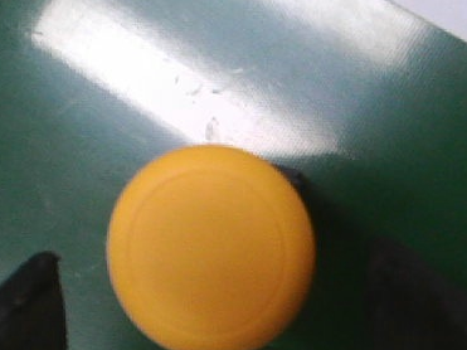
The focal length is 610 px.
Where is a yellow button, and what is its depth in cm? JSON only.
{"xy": [210, 252], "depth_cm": 10.8}
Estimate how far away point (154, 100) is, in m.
0.188
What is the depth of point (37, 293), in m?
0.097
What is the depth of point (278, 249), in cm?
10.7
